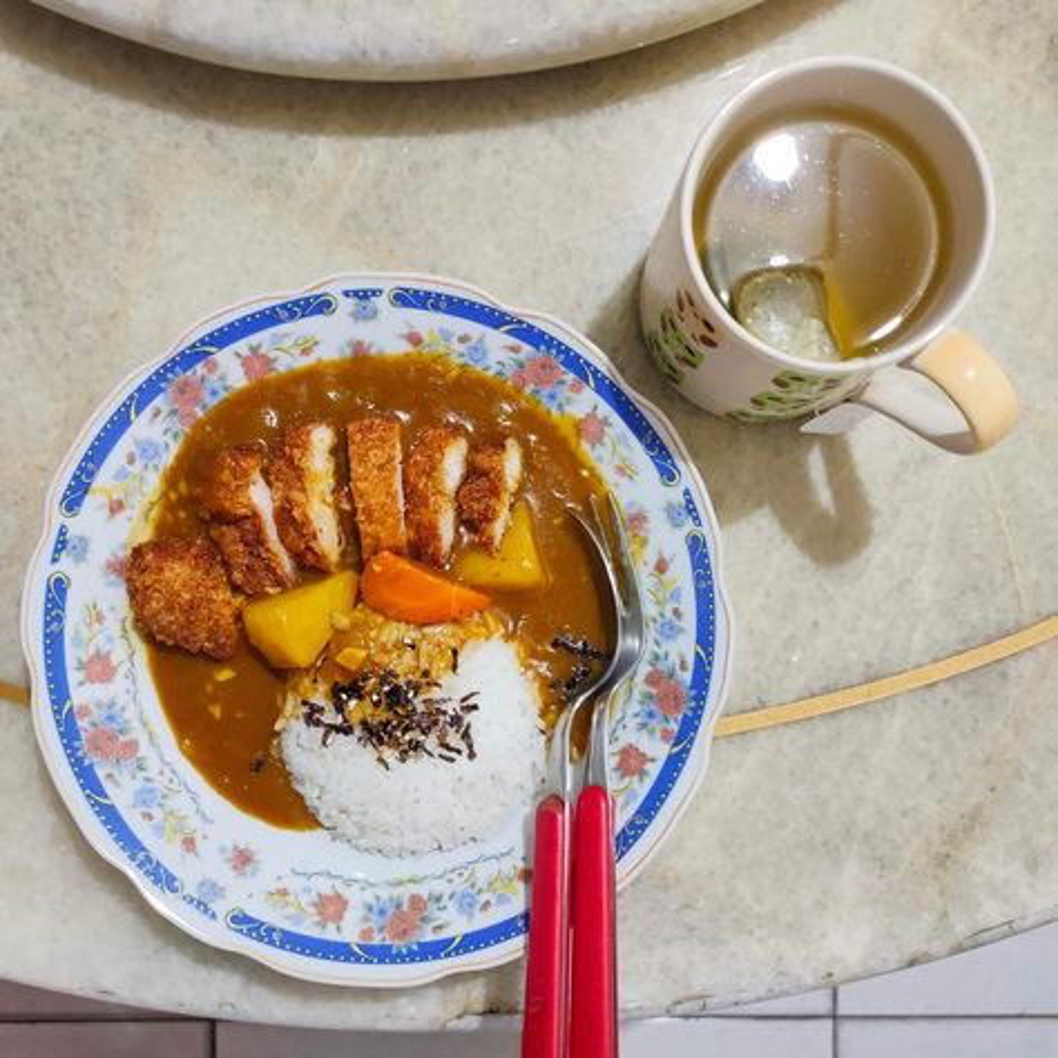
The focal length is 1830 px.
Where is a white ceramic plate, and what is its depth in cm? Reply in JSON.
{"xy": [318, 871], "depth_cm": 62.0}
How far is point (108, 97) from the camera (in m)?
0.647
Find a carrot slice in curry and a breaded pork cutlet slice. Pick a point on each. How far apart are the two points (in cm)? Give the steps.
Carrot slice in curry: at (416, 592), depth ≈ 62.5 cm
Breaded pork cutlet slice: at (246, 521), depth ≈ 61.9 cm
Gap in the image plane ≈ 6.2 cm
Depth gap = 62.5 - 61.9 = 0.6 cm
Straight-line distance = √(gap in the image plane² + depth gap²) = √(6.2² + 0.6²) = 6.2 cm
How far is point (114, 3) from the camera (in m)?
0.616
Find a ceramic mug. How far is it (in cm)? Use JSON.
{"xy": [847, 387], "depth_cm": 58.7}
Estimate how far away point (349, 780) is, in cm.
62.5
